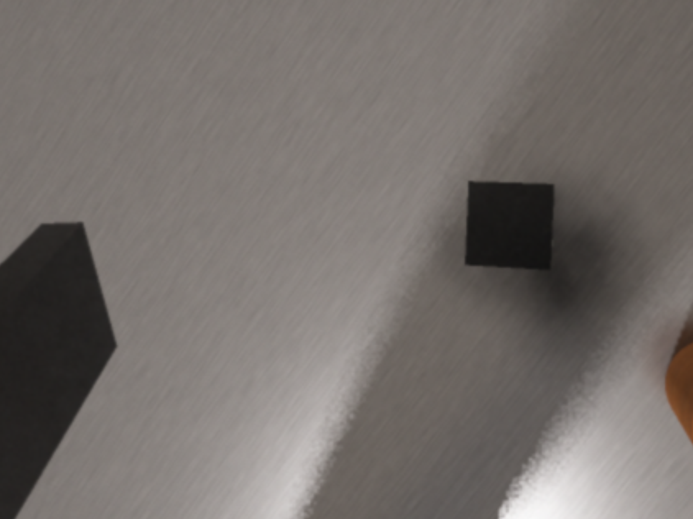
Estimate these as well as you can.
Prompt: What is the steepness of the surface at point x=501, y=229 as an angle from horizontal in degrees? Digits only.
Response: 0

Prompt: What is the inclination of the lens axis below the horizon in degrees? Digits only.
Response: 72

